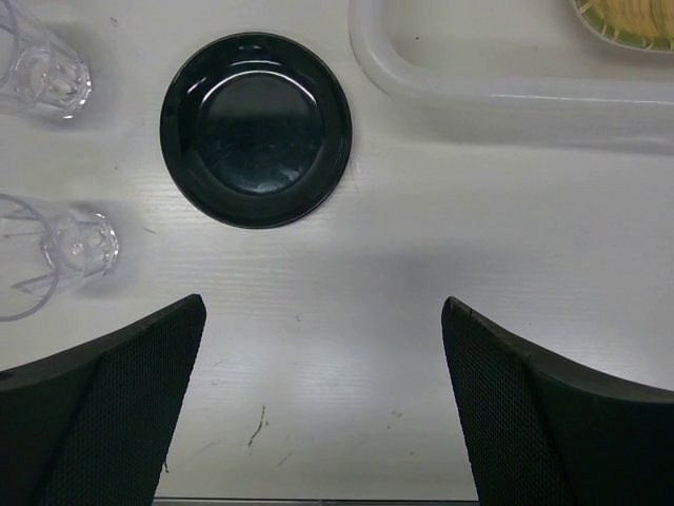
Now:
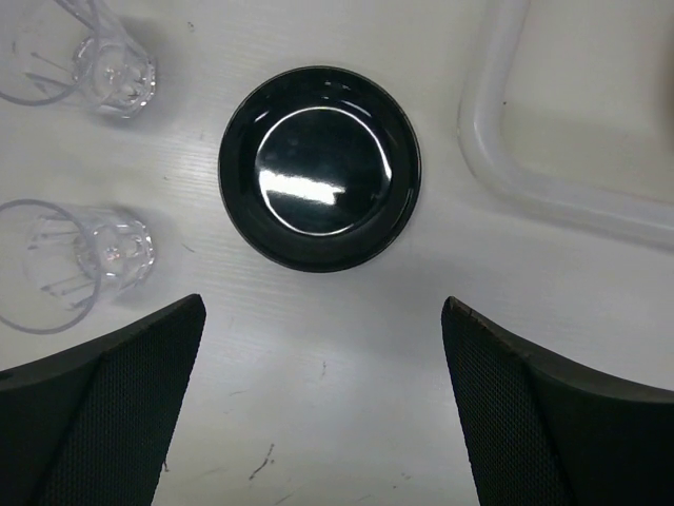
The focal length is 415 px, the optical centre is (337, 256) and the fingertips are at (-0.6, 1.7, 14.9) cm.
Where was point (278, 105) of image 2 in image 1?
[205, 79]
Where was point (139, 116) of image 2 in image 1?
[81, 115]
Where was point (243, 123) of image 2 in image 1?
[176, 102]
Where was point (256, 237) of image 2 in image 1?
[209, 206]
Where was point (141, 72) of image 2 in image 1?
[75, 72]
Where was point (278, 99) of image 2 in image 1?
[203, 73]
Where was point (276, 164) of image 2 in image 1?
[216, 135]
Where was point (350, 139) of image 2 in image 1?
[277, 98]
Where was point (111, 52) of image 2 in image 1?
[43, 57]
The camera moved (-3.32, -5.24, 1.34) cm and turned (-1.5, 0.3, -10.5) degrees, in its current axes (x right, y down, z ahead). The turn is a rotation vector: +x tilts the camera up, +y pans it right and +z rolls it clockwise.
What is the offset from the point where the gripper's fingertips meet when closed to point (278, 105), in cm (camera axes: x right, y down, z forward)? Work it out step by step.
Same point in image 1: (205, 79)
Lens distortion: small
Corrected for the turn = (205, 79) rotated by (1.5, -0.3, 10.5) degrees = (237, 44)
Disparity in y = 44 - 105 = -61 px
Pixels from centre = 44 - 256 = -212 px
Depth = (focal length * move down - pixels from centre * move ahead) / disparity = (415 * (-5.24) - (-212) * 1.34) / (-61) = (-2174.6 - (-284.08)) / (-61) = -1890.52 / (-61) = 31.0 cm
Right of the camera = (x - centre x) * depth / focal length = (278 - 337) * 31.0 / 415 = -4.4 cm
Down from the camera = (y - centre y) * depth / focal length = (105 - 256) * 31.0 / 415 = -11.3 cm
From the fingertips = (right, down, depth) - fingertips = (-4.4, -11.3, 31.0) - (-0.6, 1.7, 14.9) = (-3.8, -13.0, 16.1) cm
Between the fingers? no
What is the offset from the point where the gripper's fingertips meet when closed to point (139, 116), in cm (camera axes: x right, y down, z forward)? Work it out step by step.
Same point in image 1: (81, 115)
Lens distortion: small
Corrected for the turn = (81, 115) rotated by (1.5, -0.3, 10.5) degrees = (107, 57)
Disparity in y = 57 - 116 = -59 px
Pixels from centre = 57 - 256 = -199 px
Depth = (focal length * move down - pixels from centre * move ahead) / disparity = (415 * (-5.24) - (-199) * 1.34) / (-59) = (-2174.6 - (-266.66)) / (-59) = -1907.94 / (-59) = 32.3 cm
Right of the camera ≈ -15.5 cm
Down from the camera ≈ -11.0 cm
From the fingertips = (right, down, depth) - fingertips = (-15.5, -11.0, 32.3) - (-0.6, 1.7, 14.9) = (-14.9, -12.7, 17.4) cm
Between the fingers? no
